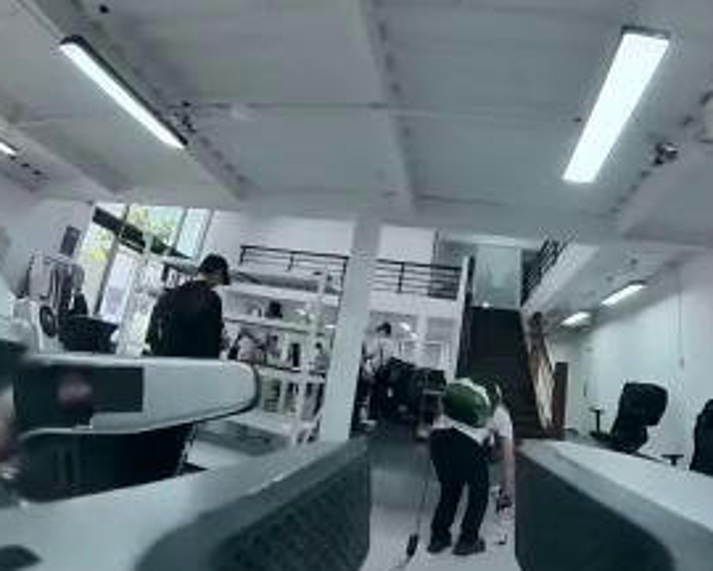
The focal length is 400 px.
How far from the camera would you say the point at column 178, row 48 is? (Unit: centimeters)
225.2 centimeters
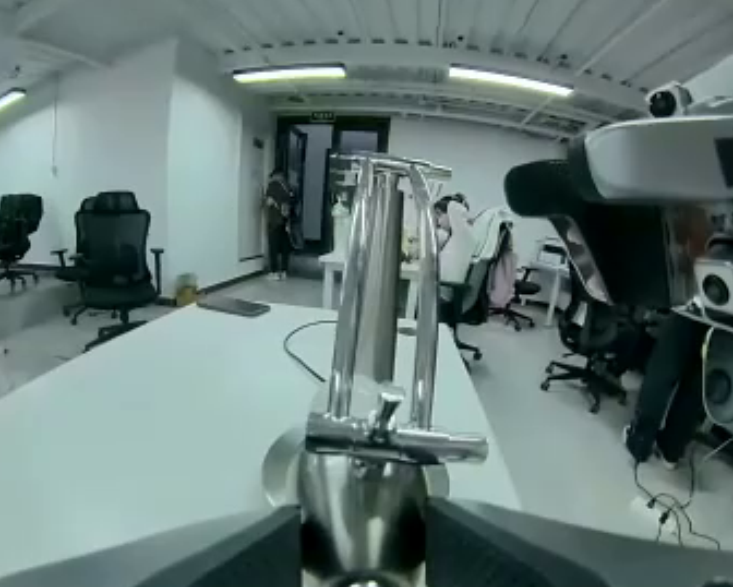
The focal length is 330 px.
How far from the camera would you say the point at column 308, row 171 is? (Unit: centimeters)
502.6 centimeters
